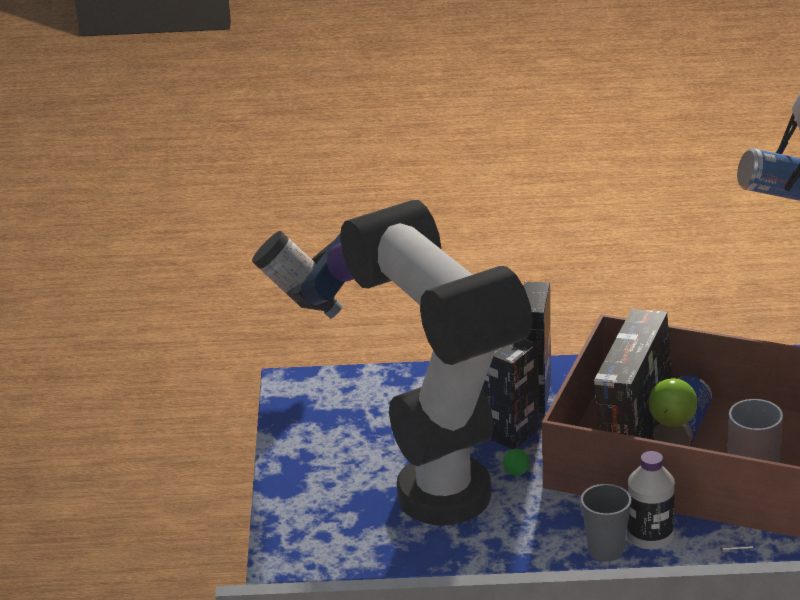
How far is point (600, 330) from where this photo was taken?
11.141 ft

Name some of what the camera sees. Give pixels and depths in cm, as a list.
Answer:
- bottle (289, 269): 344.4 cm

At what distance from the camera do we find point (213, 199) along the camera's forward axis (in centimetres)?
553.6

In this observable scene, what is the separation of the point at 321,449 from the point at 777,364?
705 mm

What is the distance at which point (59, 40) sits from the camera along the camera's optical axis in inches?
250.51

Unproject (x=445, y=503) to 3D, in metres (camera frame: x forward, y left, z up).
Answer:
(3.158, -0.066, -0.293)

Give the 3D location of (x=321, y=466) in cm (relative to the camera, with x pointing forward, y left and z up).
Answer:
(330.4, 11.8, -25.1)

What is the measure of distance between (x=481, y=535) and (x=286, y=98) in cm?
300.6

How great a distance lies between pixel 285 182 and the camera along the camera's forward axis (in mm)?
5593

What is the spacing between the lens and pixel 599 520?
3.037 m

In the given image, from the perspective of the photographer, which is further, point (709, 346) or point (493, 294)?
point (709, 346)

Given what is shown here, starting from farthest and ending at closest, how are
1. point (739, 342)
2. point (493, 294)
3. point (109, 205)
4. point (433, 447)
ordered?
point (109, 205)
point (739, 342)
point (433, 447)
point (493, 294)

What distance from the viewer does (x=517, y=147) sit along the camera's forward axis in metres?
5.693

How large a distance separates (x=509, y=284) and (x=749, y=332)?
6.925ft

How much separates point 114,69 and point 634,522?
11.267ft

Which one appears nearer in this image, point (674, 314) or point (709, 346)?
point (709, 346)

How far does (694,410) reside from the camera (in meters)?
3.213

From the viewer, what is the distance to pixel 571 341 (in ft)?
16.142
